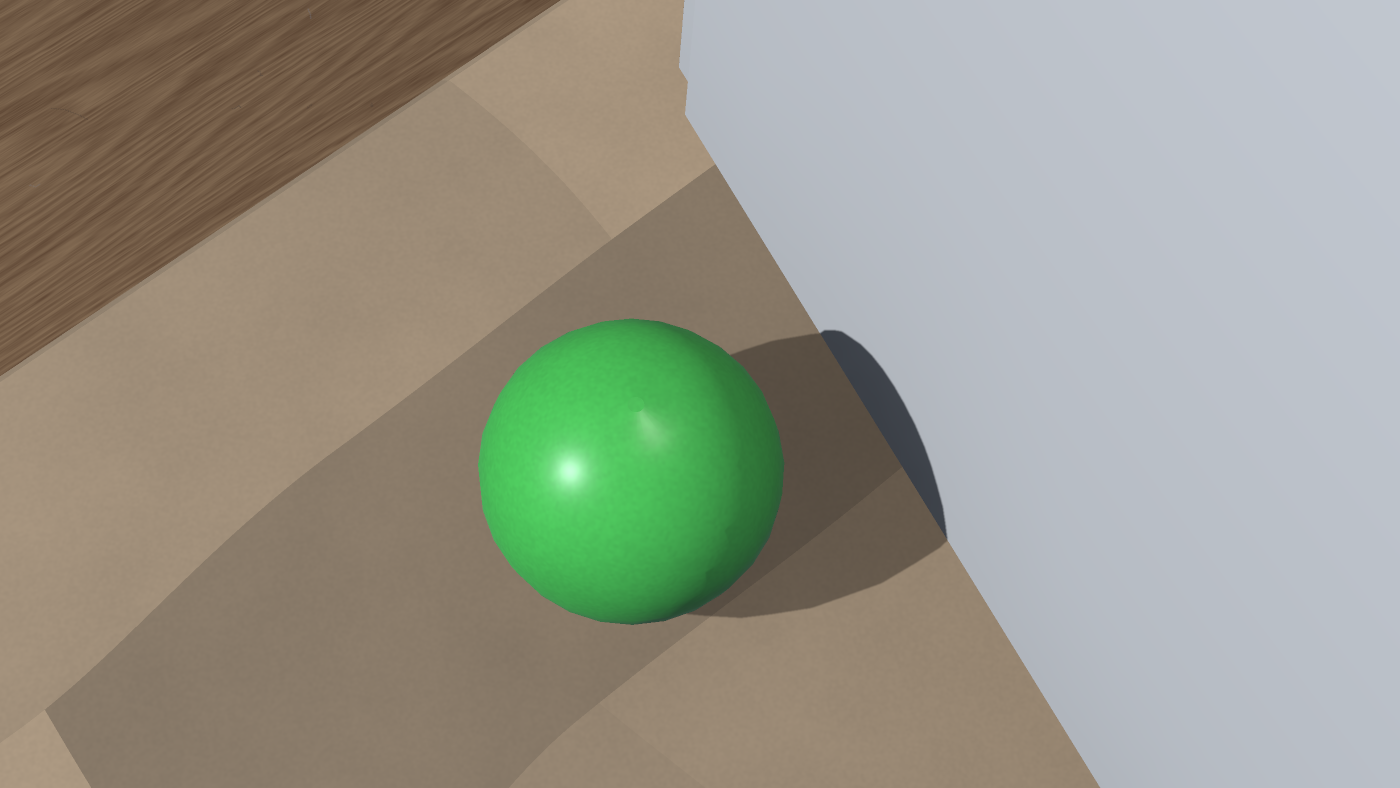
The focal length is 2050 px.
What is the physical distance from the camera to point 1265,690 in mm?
234

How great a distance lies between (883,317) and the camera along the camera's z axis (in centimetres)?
29.6

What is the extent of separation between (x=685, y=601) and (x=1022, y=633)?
2.06 inches

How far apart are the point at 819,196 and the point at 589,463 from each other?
0.059 meters

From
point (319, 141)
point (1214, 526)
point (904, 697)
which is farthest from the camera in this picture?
point (319, 141)

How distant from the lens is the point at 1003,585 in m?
0.296

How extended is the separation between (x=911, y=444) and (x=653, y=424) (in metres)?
0.054

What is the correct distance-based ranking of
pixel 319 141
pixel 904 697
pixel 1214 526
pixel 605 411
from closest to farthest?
pixel 1214 526, pixel 605 411, pixel 904 697, pixel 319 141

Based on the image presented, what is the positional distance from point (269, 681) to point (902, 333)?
10.3cm

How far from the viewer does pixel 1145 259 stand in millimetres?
218

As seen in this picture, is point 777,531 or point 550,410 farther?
point 777,531

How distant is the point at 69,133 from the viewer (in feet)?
3.521

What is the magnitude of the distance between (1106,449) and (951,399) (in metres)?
0.042

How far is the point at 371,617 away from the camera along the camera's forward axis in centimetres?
29.9

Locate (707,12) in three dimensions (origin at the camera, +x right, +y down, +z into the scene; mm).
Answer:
(1, -58, 310)

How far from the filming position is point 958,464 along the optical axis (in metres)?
0.293

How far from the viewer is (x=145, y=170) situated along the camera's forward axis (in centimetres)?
106.6

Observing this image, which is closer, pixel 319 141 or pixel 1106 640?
pixel 1106 640

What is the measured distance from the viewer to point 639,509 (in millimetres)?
267

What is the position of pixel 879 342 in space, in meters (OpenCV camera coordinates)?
(0.026, -0.008, 0.301)

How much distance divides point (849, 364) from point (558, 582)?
6.6 cm

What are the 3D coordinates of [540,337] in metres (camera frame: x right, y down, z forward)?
(-0.025, -0.009, 0.321)

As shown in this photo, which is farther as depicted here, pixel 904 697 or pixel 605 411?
pixel 904 697
